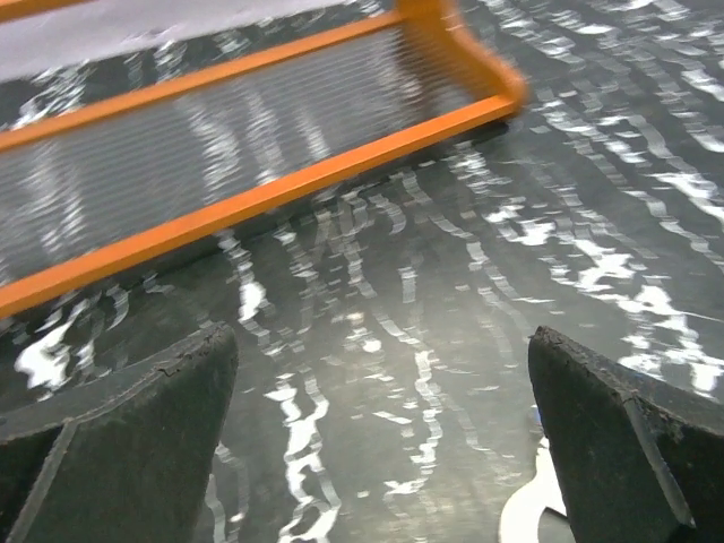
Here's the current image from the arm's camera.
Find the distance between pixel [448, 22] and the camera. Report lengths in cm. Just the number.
41.2
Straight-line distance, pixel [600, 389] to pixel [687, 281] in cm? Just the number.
25.2
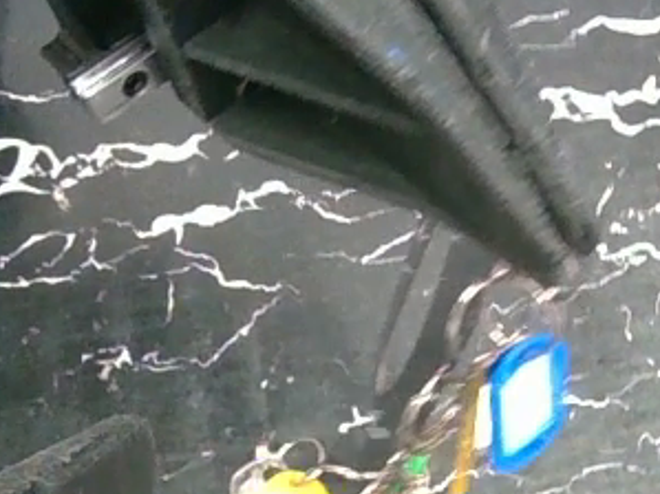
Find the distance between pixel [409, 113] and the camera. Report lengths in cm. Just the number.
16.4
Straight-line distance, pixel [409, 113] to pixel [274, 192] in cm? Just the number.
21.4
